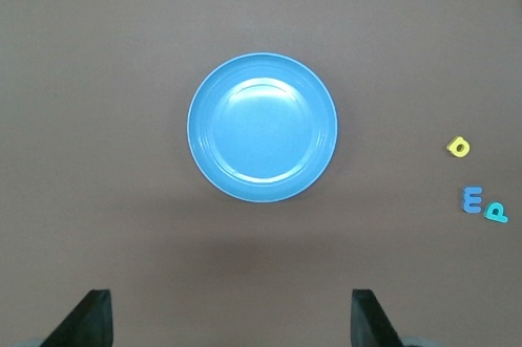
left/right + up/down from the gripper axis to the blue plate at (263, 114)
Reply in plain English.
In the gripper frame, pointing the fingers straight at the blue plate at (263, 114) calls for a shift of 1.6 cm right and 6.9 cm up.

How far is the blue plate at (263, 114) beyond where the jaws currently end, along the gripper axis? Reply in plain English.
The forward offset of the blue plate at (263, 114) from the gripper's fingertips along the gripper's axis is 39.7 cm.

